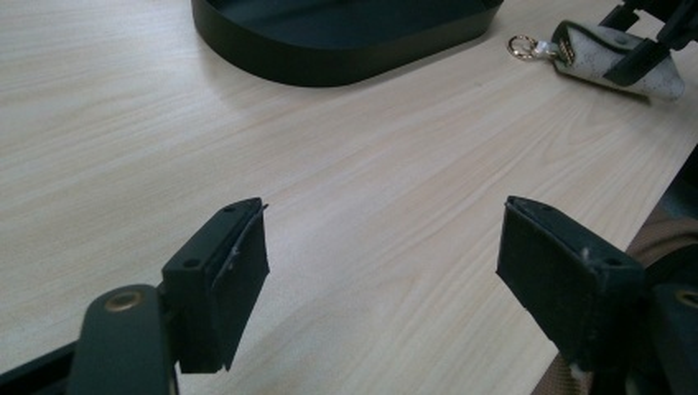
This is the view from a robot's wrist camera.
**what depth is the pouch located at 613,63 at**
Looks like 30.8 centimeters.

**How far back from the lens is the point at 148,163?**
It's about 17.7 centimeters away.

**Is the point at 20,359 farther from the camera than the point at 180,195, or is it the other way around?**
The point at 180,195, it's more distant.

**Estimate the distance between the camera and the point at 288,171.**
19.3 centimeters from the camera.

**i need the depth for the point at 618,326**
The camera is 6.7 centimeters from the point at 618,326.

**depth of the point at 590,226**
Depth: 22.3 centimeters.

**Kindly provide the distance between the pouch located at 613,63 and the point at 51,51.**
approx 41.3 centimeters

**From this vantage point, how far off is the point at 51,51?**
Approximately 20.1 centimeters.

